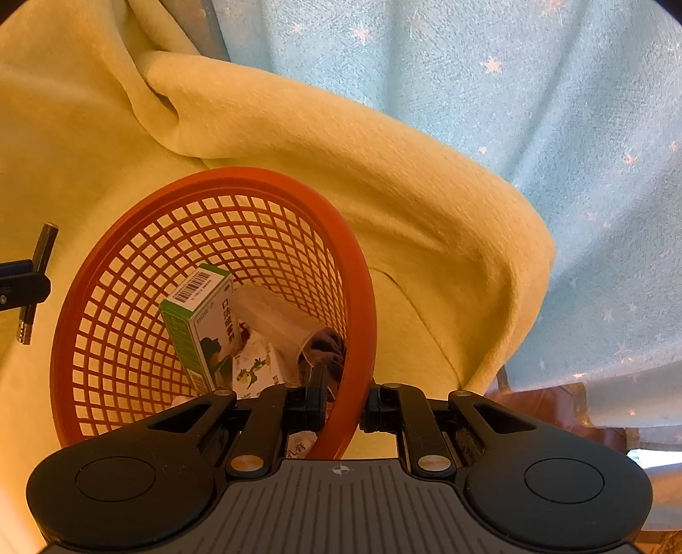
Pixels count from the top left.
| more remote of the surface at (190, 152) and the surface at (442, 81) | The surface at (190, 152) |
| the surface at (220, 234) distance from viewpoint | 20 centimetres |
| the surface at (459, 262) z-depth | 23 centimetres |
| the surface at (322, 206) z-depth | 14 centimetres |
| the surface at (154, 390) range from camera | 20 centimetres |
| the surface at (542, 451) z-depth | 5 centimetres |
